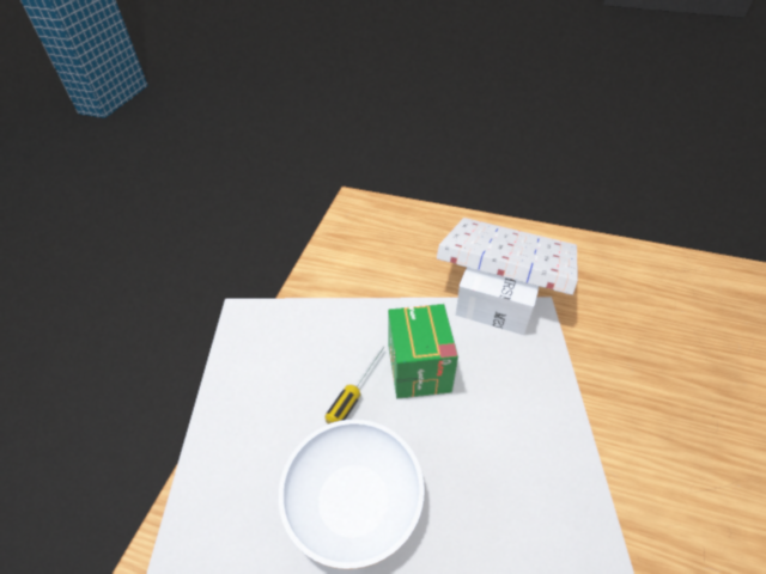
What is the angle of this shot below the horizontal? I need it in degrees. Around 48 degrees
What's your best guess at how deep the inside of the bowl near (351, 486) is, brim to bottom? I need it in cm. Around 3.1 centimeters
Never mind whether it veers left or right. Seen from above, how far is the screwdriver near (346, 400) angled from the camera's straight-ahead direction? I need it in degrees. Around 30 degrees
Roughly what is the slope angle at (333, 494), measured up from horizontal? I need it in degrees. Around 0 degrees
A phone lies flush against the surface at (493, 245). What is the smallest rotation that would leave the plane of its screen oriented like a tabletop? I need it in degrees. Around 25 degrees
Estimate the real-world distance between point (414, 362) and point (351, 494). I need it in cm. Around 12.6 centimeters
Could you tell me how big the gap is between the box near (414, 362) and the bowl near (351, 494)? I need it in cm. Around 4.6 centimeters
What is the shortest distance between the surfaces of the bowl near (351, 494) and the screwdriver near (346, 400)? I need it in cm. Around 1.4 centimeters
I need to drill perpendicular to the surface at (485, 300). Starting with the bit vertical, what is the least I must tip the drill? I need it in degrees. Around 90 degrees
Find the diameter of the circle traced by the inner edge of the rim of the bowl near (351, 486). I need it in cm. Around 11.1 centimeters
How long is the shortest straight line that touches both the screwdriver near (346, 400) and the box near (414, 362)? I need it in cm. Around 0.4 centimeters
